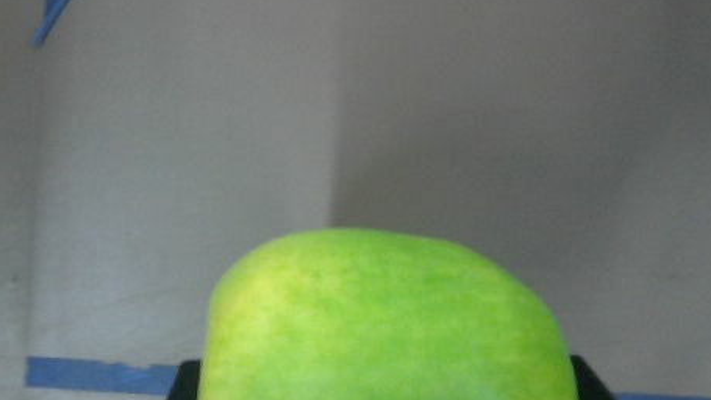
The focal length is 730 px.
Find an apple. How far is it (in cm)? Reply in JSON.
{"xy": [382, 369], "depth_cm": 13.3}
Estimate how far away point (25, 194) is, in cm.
21.8
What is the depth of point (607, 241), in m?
0.222
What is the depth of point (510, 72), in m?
0.216
